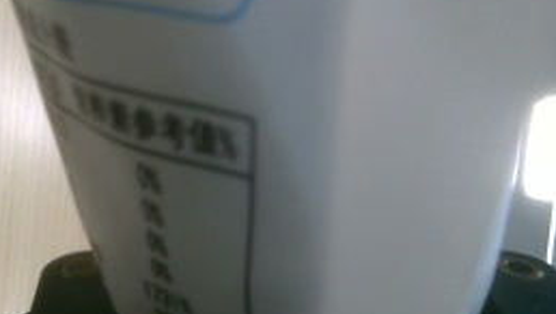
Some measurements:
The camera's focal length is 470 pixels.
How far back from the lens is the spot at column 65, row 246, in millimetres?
I'd estimate 333 millimetres.
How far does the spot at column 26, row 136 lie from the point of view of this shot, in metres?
0.254 metres, roughly.
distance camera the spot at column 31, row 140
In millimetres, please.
Looks like 261 millimetres.
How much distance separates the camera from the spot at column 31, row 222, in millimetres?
Maybe 270 millimetres.
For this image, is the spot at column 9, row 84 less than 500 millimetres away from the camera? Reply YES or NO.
YES
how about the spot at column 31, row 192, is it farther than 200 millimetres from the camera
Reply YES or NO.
YES
